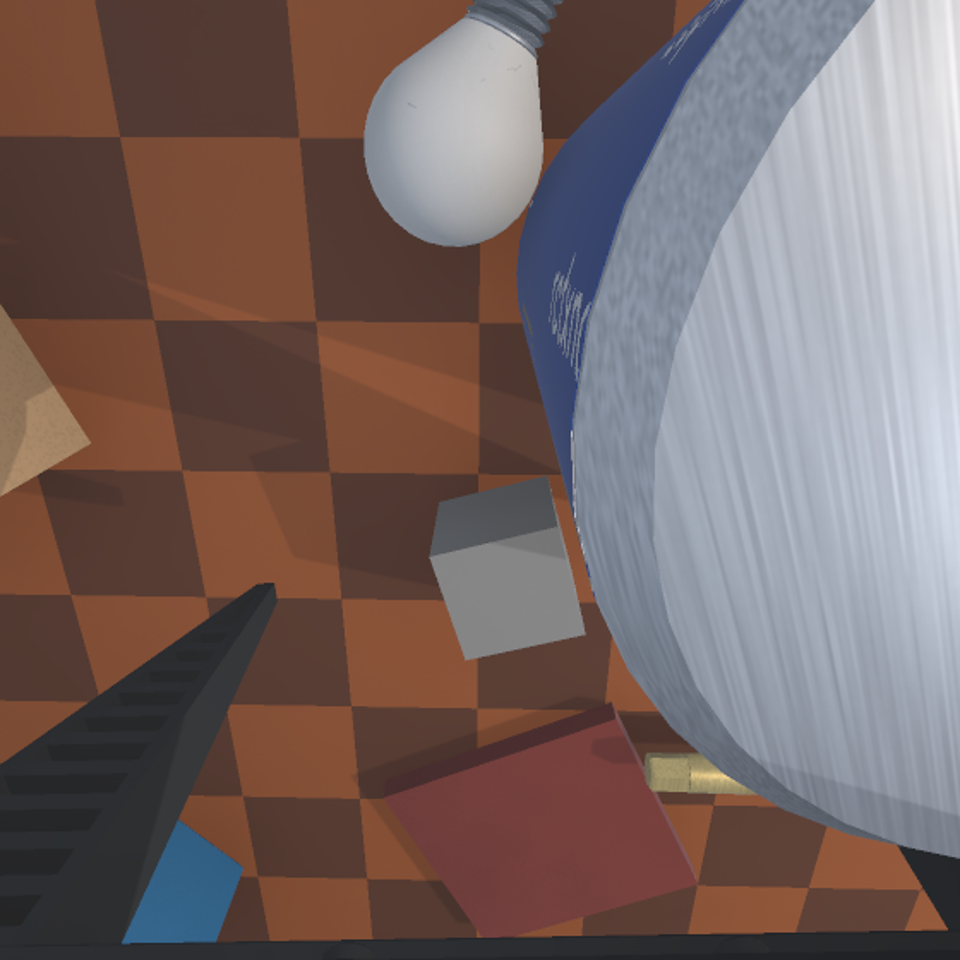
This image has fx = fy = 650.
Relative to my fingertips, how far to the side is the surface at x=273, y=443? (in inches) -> 2.2 to the left
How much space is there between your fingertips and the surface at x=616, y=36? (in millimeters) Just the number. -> 109
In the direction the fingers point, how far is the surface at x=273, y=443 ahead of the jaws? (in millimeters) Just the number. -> 25
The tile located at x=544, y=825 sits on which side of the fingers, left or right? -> right
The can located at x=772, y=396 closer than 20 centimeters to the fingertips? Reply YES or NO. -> YES
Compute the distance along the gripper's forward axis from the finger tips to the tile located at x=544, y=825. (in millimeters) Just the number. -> 19
